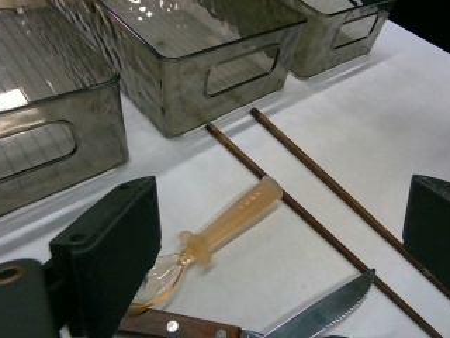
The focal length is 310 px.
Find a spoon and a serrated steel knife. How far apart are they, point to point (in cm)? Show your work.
Spoon: pixel (201, 242), depth ≈ 19.9 cm
Serrated steel knife: pixel (156, 323), depth ≈ 16.5 cm
Offset across the image ≈ 4.0 cm
Depth offset = 19.9 - 16.5 = 3.4 cm
Straight-line distance = sqrt(offset across the image^2 + depth offset^2) = sqrt(4.0^2 + 3.4^2) = 5.2 cm
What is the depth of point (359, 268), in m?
0.214
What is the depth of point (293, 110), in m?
0.314
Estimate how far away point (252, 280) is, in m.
0.195
